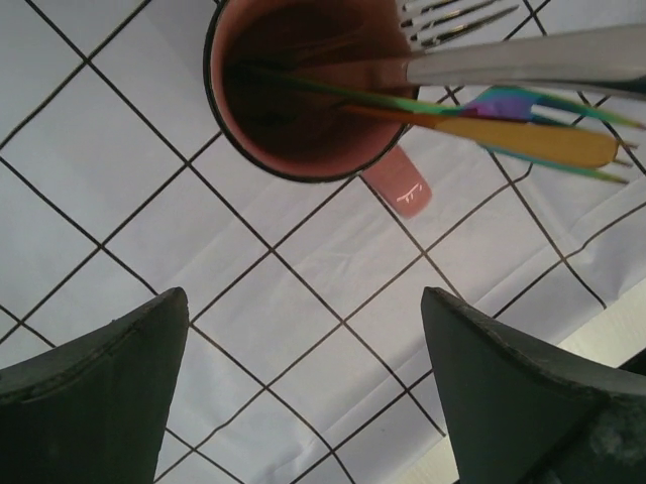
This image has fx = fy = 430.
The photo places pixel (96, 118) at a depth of 0.265 metres.
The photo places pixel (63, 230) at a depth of 0.281 metres.
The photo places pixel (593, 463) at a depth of 0.062 metres.
